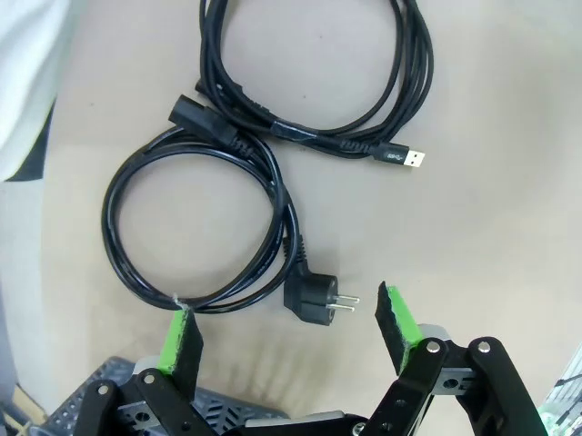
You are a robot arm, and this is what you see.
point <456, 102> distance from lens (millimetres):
214
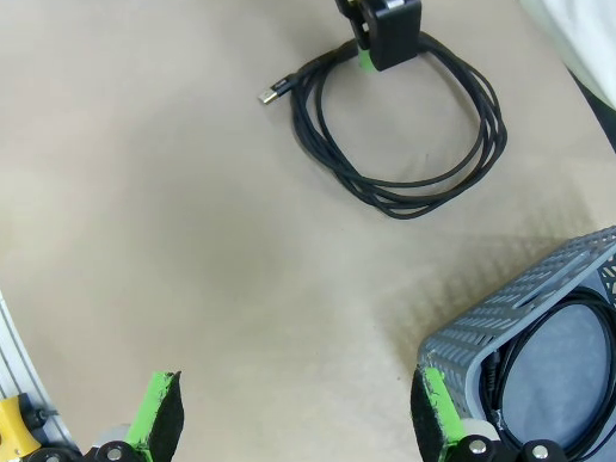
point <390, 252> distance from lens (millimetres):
347
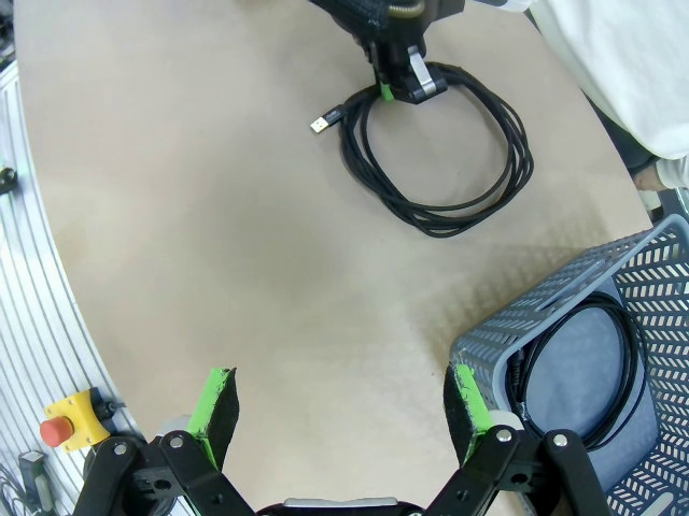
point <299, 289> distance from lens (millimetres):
340
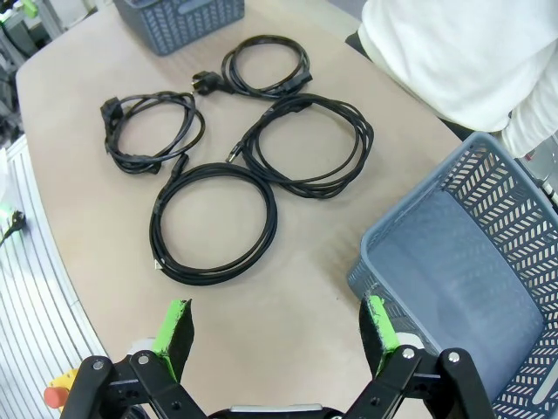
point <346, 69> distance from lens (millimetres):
495
